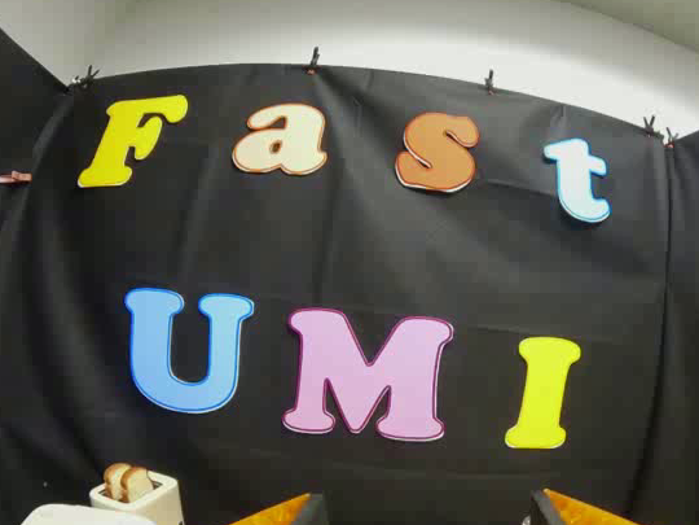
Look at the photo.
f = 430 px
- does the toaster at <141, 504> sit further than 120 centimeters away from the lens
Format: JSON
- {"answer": false}
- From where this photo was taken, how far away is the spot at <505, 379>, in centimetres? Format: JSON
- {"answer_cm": 86.3}
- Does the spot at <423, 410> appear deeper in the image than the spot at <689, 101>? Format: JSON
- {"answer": false}
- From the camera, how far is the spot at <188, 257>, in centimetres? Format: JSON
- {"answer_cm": 95.1}
